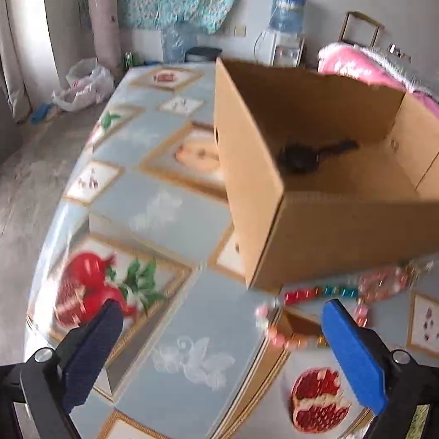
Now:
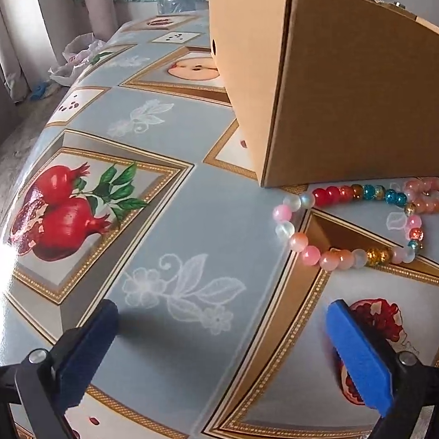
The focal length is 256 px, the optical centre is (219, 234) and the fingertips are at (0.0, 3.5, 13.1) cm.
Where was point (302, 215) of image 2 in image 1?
[274, 312]
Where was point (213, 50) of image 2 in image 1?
[215, 137]
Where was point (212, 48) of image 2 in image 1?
[215, 134]
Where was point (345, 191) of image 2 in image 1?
[309, 293]
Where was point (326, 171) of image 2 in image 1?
[298, 275]
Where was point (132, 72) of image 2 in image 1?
[144, 152]
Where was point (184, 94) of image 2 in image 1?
[190, 188]
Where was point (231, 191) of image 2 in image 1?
[227, 293]
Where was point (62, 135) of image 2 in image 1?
[88, 219]
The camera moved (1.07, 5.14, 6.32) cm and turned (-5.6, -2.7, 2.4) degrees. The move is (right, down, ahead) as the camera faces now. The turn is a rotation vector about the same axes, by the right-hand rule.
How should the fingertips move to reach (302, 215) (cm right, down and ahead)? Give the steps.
Match in image 1: (274, 312)
Lens distortion: too large to triangulate
Estimated depth ≈ 14.0 cm
Right of the camera ≈ 4.7 cm
Down from the camera ≈ -1.1 cm
From the fingertips = (right, down, depth) − fingertips = (4.7, -1.1, 14.0) − (0.0, 3.5, 13.1) = (4.7, -4.6, 0.9) cm
Is that point where the fingertips would close? no
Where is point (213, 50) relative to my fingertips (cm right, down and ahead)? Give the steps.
Match in image 1: (215, 137)
Lens distortion: too large to triangulate
Estimated depth ≈ 23.9 cm
Right of the camera ≈ -0.7 cm
Down from the camera ≈ -21.0 cm
From the fingertips = (right, down, depth) − fingertips = (-0.7, -21.0, 23.9) − (0.0, 3.5, 13.1) = (-0.7, -24.5, 10.8) cm
Is that point where the fingertips would close? no
